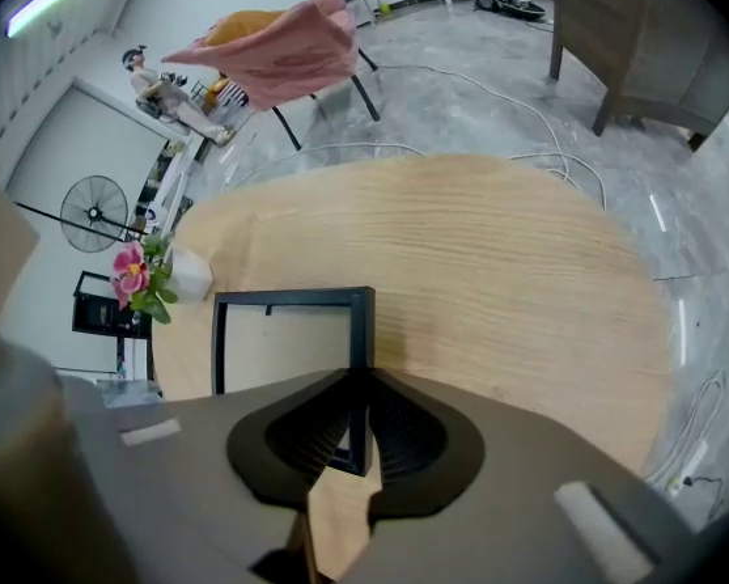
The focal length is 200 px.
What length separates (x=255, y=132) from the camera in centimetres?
140.1

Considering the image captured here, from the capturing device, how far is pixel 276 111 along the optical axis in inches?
31.48

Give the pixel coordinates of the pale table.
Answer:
(497,276)

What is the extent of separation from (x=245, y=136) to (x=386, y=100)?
1.622m

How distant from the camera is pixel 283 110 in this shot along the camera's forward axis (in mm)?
1254

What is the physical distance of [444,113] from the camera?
637 mm

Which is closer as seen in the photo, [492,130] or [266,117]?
[492,130]

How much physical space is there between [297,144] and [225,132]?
5.798 ft

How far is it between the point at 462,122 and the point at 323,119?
0.843 metres

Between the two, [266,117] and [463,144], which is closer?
[463,144]

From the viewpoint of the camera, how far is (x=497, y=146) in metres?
0.533

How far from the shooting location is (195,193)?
1901 millimetres

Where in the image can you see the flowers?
(138,276)

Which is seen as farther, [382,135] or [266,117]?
[266,117]

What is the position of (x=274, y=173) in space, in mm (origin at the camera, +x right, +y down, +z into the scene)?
(-577, -745, 1073)

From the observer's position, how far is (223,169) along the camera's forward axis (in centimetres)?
156.7

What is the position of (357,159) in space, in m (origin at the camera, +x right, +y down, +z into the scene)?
(-0.030, -0.602, 0.791)

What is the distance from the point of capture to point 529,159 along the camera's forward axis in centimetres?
48.2

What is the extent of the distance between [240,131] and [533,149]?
2692 millimetres
